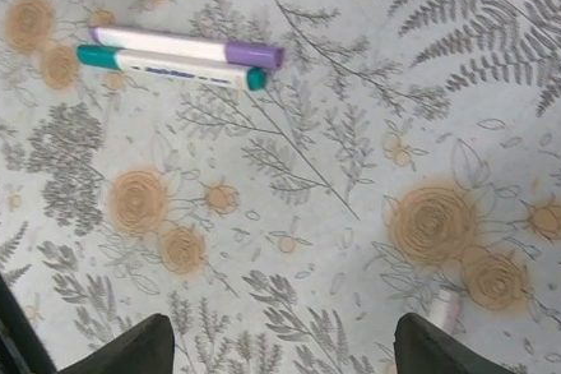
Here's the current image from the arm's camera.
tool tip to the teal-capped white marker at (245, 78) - 0.193 m
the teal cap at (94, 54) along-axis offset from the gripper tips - 0.225 m
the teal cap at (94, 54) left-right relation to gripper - left
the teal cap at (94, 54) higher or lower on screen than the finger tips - higher
